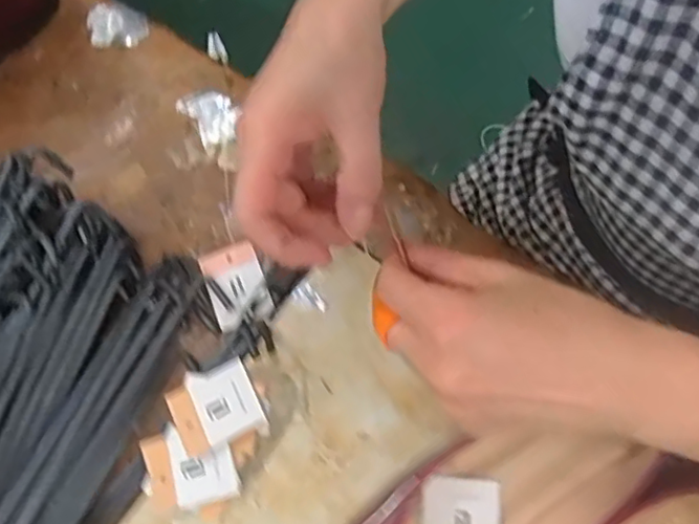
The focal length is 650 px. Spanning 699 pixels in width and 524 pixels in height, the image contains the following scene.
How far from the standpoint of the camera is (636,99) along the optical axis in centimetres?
26.7

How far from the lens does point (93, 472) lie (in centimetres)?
40.4

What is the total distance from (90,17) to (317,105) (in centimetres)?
32.8

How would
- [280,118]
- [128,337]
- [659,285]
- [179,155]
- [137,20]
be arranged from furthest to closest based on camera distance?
[137,20] > [179,155] > [128,337] > [659,285] > [280,118]

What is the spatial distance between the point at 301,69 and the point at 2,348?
25.6 cm

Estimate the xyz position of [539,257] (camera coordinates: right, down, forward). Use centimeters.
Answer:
(14.0, -0.3, 47.4)

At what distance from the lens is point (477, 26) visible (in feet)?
2.042

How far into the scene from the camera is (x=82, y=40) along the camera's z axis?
528 millimetres

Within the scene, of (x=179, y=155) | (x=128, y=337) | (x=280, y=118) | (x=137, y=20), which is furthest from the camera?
(x=137, y=20)

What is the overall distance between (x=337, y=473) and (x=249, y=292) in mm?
129

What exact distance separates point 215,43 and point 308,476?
32.4 cm

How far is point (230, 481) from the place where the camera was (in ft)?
1.285

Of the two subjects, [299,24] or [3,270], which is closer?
[299,24]

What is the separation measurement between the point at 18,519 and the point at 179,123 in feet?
0.904

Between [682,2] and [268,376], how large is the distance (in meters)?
0.301

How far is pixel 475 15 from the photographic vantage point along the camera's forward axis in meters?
0.618

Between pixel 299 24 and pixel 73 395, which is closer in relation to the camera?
pixel 299 24

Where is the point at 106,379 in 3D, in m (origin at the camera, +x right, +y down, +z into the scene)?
(-0.152, 0.074, 0.416)

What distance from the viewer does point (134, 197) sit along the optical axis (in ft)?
1.514

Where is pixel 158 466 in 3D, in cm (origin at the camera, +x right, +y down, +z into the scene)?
(-11.6, 12.5, 40.5)

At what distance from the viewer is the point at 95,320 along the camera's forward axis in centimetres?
42.1

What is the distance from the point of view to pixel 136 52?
1.674 feet

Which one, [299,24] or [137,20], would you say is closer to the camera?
[299,24]
